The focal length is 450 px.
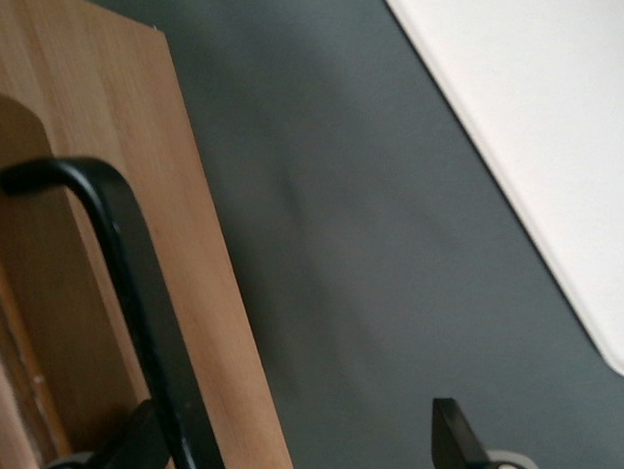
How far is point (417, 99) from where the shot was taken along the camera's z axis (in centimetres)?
34.5

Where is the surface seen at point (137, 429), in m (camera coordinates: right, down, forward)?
(-0.046, 0.052, 0.119)

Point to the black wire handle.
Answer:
(135, 320)

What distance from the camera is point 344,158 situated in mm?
370

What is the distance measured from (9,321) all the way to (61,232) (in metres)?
0.033

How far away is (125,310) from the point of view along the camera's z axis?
11.8cm

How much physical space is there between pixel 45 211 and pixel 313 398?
0.339m

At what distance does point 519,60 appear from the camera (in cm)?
31.8

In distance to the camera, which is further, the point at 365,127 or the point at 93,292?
the point at 365,127

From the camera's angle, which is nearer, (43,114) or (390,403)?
(43,114)

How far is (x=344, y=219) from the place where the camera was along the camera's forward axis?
380 mm

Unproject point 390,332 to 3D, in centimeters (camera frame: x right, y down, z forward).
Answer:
(6.8, 8.5, 38.7)

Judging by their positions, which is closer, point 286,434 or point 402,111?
point 402,111

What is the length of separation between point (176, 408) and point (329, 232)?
278 mm

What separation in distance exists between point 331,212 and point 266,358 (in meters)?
0.157

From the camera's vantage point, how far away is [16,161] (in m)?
0.134

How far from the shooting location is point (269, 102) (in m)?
0.380

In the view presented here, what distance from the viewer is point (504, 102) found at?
0.326 meters
